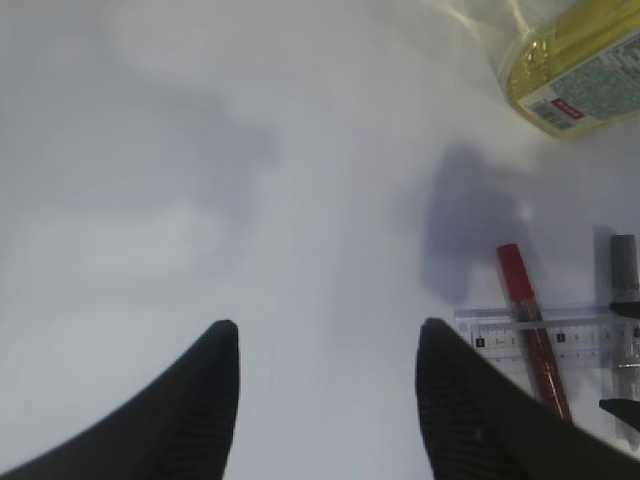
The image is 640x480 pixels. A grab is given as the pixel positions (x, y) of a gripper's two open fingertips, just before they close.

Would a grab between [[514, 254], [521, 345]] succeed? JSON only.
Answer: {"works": false, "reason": "too_narrow"}

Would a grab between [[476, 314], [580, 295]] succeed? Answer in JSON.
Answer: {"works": true}

